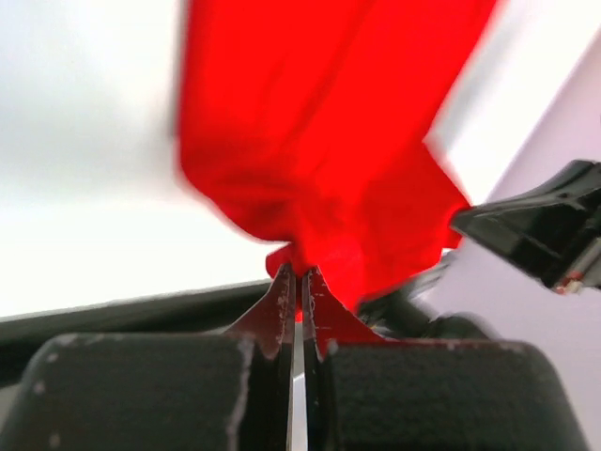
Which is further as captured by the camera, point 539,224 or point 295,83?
point 539,224

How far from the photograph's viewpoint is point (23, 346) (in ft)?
0.50

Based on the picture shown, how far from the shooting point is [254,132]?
0.17 metres

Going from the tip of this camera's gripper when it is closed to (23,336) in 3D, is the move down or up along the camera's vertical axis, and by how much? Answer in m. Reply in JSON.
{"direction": "down", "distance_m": 0.030}

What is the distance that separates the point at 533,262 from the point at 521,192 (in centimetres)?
49.6

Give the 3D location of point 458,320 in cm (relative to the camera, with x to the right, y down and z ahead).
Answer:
(19.7, 12.6, 46.3)

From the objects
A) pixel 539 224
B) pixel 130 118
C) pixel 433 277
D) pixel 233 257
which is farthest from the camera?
pixel 433 277

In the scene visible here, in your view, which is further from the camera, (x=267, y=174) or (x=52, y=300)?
(x=267, y=174)

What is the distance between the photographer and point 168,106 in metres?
0.14

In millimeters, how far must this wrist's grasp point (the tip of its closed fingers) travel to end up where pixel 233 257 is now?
81

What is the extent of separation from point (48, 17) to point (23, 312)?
0.11 meters

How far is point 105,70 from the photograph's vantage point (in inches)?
4.57

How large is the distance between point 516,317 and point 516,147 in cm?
33.0

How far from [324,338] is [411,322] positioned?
0.44 metres

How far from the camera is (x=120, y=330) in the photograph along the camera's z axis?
0.18 meters

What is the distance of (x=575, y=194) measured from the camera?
268 millimetres

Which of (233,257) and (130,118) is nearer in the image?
(130,118)

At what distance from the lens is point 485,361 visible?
3.3 centimetres

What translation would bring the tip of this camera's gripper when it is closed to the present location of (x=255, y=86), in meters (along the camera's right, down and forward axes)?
(-0.019, -0.076, 0.009)

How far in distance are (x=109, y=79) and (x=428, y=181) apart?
8.63 inches

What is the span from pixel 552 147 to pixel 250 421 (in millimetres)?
810

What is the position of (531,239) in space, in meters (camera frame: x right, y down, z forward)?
(0.177, 0.014, 0.281)

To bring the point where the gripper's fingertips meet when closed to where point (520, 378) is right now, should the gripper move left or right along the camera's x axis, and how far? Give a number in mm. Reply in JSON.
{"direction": "right", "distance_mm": 21}

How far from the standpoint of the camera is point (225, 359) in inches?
1.30

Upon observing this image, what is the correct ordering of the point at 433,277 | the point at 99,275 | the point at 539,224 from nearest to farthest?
the point at 99,275 → the point at 539,224 → the point at 433,277

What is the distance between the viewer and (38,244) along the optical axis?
132 millimetres

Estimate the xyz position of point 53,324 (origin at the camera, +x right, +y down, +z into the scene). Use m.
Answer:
(-0.109, 0.045, 0.157)
